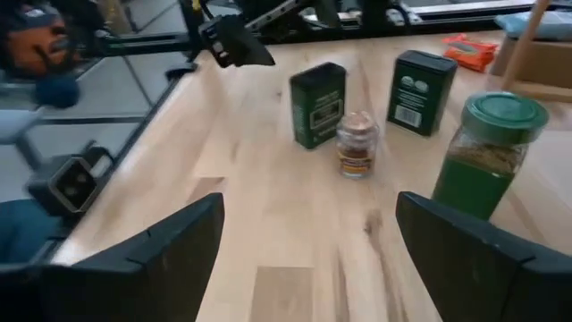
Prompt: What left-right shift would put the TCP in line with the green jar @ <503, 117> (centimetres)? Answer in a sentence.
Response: Compared with the fingertips, the green jar @ <503, 117> sits off to the side by 12.5 cm to the right.

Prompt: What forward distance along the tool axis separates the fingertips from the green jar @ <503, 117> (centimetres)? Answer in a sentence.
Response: Measured along the approach axis, the fingertips are short of the green jar @ <503, 117> by 7.9 cm.

